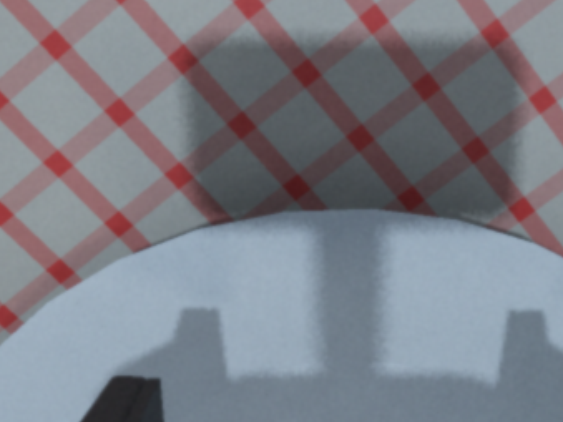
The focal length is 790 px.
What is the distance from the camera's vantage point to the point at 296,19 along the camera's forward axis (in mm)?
165

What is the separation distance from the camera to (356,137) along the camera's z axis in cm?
17.3

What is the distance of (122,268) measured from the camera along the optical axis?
16.8 centimetres

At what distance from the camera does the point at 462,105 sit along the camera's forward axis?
0.168 meters

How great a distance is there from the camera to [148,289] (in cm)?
17.2

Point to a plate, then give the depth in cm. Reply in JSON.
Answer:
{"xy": [336, 409], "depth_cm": 19.3}

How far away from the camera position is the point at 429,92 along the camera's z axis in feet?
0.550

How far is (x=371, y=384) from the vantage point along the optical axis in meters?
0.190
